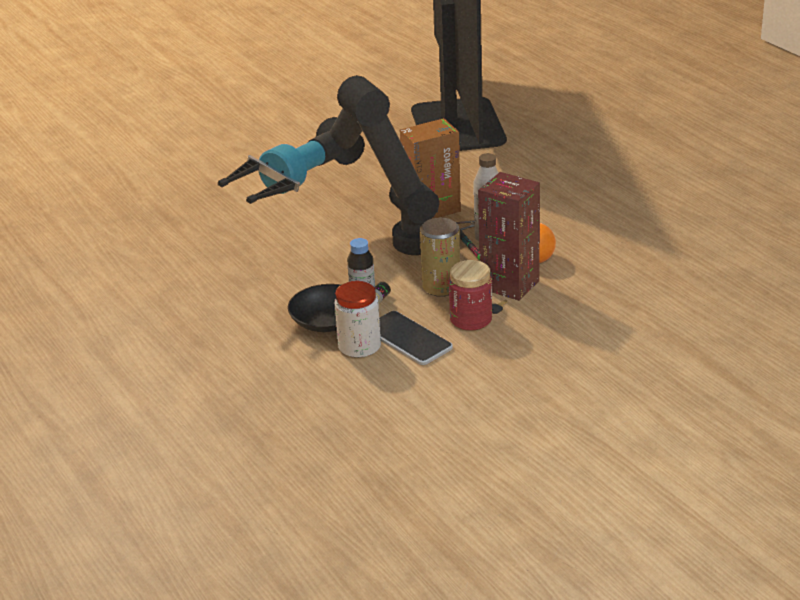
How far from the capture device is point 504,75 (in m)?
3.222

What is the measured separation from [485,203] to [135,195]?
78.6 cm

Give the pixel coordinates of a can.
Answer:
(438,254)

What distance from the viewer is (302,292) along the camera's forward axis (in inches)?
97.55

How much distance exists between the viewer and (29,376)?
236.2 centimetres

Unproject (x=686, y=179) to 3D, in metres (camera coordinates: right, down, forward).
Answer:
(0.547, -0.230, 2.799)

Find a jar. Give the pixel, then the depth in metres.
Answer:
(470, 295), 2.367 metres

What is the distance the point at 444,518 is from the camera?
2.037 metres

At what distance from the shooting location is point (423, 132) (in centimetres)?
264.8

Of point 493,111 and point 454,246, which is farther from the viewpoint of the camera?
point 493,111

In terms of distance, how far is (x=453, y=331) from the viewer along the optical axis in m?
2.413

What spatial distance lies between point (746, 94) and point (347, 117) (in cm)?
103.3

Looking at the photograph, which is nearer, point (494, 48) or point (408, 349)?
point (408, 349)

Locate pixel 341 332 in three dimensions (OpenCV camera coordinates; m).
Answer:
(-0.094, 0.052, 2.343)

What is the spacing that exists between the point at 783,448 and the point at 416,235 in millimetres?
784

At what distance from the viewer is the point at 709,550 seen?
6.431ft

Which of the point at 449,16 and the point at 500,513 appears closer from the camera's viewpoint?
the point at 500,513

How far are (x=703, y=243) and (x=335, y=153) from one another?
0.672m

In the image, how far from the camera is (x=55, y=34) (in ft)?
11.578
